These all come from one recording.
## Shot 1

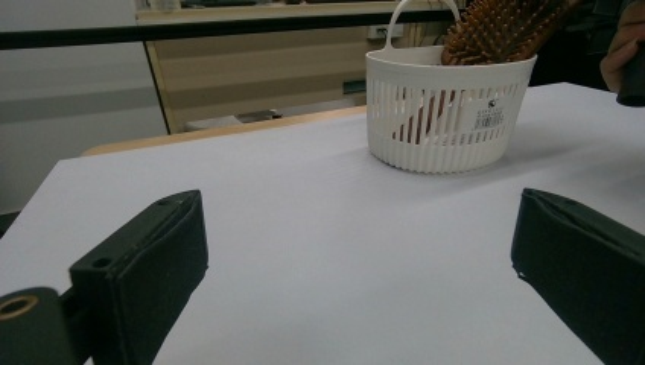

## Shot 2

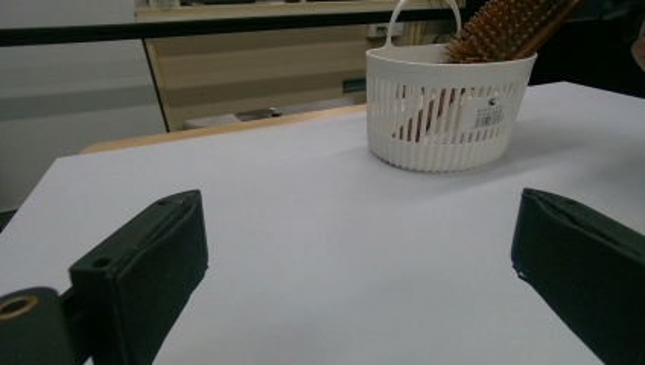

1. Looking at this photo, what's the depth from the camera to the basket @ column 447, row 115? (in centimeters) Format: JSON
{"estimate_cm": 28.6}
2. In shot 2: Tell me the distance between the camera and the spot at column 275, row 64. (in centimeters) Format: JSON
{"estimate_cm": 142.0}
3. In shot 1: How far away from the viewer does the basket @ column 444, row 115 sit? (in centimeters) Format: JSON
{"estimate_cm": 28.5}
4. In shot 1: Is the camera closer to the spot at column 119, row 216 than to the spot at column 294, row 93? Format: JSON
{"estimate": true}
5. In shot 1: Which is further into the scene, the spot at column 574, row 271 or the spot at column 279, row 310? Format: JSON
{"estimate": "spot at column 279, row 310"}
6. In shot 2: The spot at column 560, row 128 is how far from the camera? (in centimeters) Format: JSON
{"estimate_cm": 41.1}
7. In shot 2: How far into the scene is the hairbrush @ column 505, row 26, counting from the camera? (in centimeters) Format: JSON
{"estimate_cm": 31.7}
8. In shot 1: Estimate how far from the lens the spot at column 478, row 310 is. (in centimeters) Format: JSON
{"estimate_cm": 18.1}
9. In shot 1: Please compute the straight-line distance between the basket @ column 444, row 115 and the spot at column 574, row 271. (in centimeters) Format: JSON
{"estimate_cm": 23.2}
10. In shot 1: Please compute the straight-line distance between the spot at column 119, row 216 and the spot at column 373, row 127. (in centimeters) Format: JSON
{"estimate_cm": 24.3}
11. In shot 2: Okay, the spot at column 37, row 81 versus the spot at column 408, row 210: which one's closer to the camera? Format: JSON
{"estimate": "spot at column 408, row 210"}
